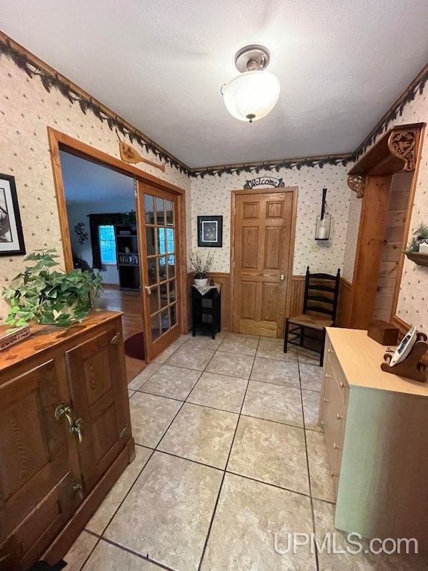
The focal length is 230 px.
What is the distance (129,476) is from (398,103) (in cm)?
314

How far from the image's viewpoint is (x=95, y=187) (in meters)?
4.34

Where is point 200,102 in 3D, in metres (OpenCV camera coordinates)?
(-0.10, -1.37, 1.69)

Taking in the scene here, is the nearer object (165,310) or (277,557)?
(277,557)

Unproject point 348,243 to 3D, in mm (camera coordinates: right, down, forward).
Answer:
(1652, -516, 2781)

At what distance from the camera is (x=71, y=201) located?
237 inches

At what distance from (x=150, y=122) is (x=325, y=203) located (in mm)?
2221

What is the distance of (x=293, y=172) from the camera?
9.68 feet

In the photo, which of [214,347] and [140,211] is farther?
[214,347]

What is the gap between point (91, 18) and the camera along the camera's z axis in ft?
3.49

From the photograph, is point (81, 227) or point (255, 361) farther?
point (81, 227)

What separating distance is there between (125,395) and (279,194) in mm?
2888

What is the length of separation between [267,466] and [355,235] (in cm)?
234

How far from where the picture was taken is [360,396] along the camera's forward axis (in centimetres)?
100

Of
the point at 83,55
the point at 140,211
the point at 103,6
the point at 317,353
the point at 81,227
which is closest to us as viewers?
the point at 103,6

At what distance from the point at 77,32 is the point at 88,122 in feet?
1.88

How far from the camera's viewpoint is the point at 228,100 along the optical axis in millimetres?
1262

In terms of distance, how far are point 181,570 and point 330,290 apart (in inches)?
107

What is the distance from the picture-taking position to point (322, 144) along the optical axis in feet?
8.04

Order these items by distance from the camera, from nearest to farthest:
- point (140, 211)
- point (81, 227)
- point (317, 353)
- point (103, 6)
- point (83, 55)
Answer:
point (103, 6) < point (83, 55) < point (140, 211) < point (317, 353) < point (81, 227)

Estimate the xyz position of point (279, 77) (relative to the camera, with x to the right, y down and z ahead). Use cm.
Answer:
(42, -134, 146)

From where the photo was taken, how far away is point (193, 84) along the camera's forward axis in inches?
59.7

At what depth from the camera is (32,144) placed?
1.31 metres
